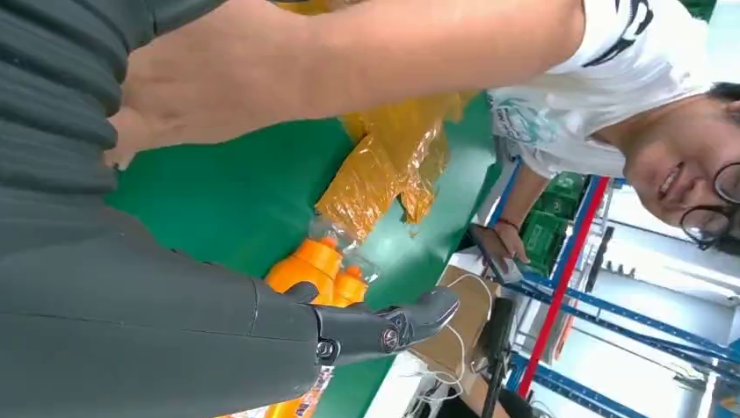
From the camera, how far is the point at [190, 193]? Give it in meters. Answer: 0.317 m.
Say the depth of the point at [201, 164]. Give it in meters. Answer: 0.318 m.
Are the camera and the point at [176, 171] separated by more than 0.2 m? Answer: Yes.
What's the range from the camera to the point at [141, 183]? Give it in meters. Answer: 0.283 m.
How long would a straight line from the point at [189, 150] to the point at [190, 193] be? Give it in meters. Answer: 0.036 m.
How far into the scene is the point at [513, 222], counting from the camera? Give it in meters. Answer: 1.040 m.
Tell me the distance from the viewpoint to the point at [453, 343]. Give it in meters. Answer: 0.768 m.
Tell me the distance between the camera and the point at [189, 150]. Give it in meters. Answer: 0.306 m.
